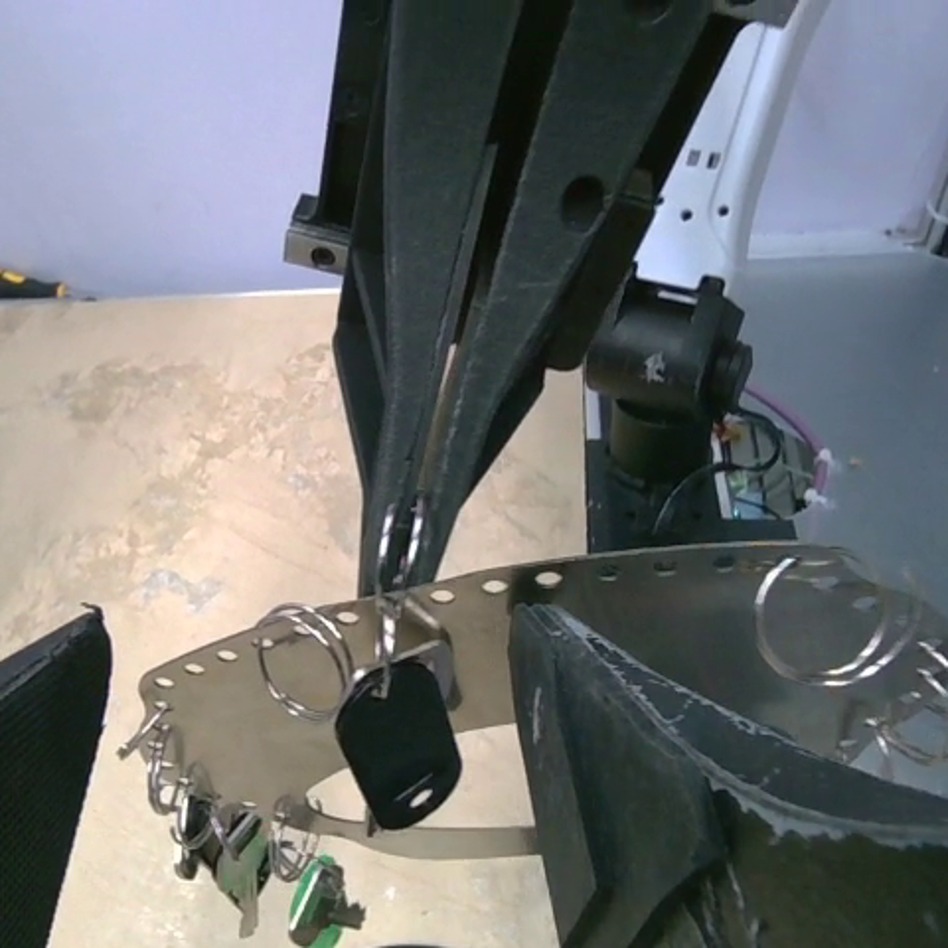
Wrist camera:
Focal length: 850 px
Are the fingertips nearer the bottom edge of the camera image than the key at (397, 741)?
no

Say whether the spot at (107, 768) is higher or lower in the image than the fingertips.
lower

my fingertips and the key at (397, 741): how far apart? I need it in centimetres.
2.6 cm

